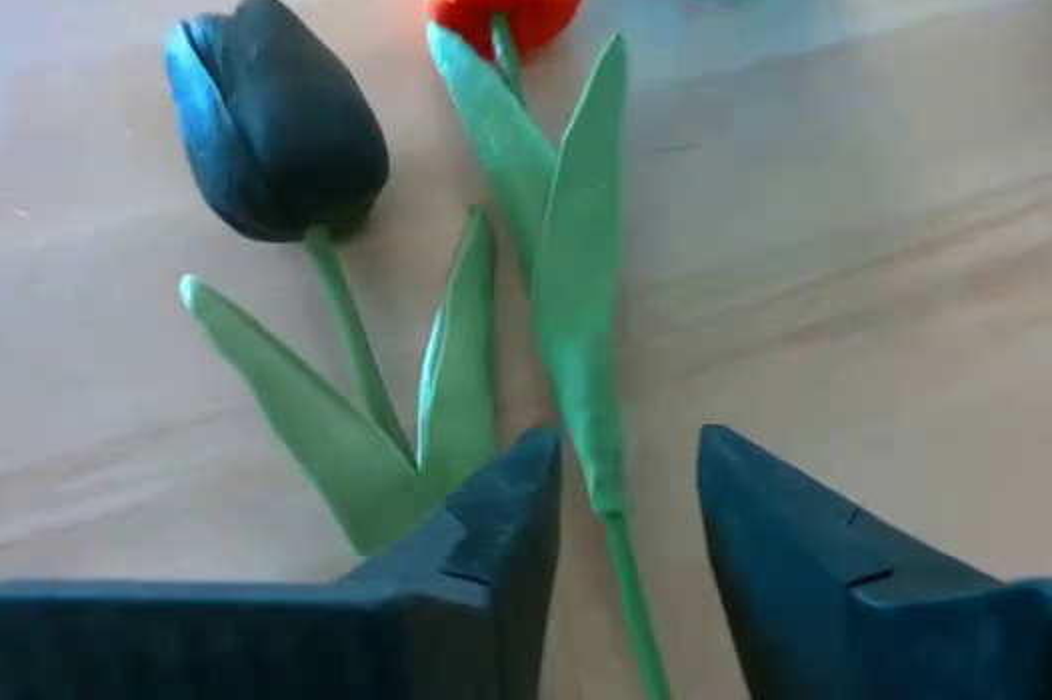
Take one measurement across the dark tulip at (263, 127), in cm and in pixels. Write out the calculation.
Real size ≈ 3.3 cm
Edges: (187, 155), (362, 93)
Apparent size = √((362 − 187)² + (155 − 93)²) = 186 px
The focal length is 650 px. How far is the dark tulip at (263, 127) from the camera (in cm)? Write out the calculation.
Depth = focal length × real size / apparent size = 650 × 3.3 / 186 = 11.5 cm
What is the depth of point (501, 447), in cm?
13.1
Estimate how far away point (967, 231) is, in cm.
15.2
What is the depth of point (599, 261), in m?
0.131
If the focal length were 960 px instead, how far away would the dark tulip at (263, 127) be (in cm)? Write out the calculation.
Depth = focal length × real size / apparent size = 960 × 3.3 / 186 = 17.0 cm
